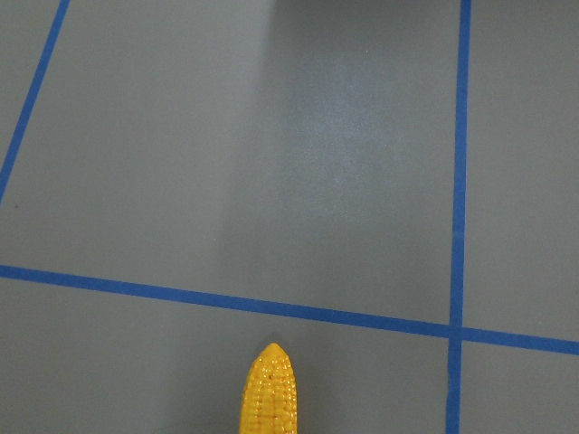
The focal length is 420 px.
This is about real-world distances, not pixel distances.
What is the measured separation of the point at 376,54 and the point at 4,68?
35.9cm

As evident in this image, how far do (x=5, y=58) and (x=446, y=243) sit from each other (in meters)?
0.448

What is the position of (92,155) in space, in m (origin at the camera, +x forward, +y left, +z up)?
(0.375, 0.177, 0.054)

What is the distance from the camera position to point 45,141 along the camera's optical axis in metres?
0.380

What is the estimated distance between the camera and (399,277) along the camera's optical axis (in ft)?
1.107

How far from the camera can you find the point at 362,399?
315 millimetres

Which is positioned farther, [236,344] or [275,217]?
[275,217]

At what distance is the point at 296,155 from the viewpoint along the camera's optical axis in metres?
0.368

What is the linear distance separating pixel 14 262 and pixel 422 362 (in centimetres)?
34.5

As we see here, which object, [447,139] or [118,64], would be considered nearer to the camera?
[447,139]

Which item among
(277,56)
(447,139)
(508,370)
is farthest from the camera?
(277,56)

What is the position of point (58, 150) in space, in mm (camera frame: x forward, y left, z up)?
(378, 210, 59)

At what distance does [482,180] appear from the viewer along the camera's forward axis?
0.355 meters

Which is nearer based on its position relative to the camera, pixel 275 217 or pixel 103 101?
pixel 275 217

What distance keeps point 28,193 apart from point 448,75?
1.286ft

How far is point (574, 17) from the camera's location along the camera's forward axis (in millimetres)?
392

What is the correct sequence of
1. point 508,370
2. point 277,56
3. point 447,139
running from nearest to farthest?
point 508,370
point 447,139
point 277,56

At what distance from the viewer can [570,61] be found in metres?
0.381

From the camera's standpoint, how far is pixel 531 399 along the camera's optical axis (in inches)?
12.24

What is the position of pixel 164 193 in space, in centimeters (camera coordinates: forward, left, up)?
(36.3, 10.9, 2.0)

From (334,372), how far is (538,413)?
154 millimetres

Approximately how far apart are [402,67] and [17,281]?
385 mm

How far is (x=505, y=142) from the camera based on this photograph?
1.192 feet
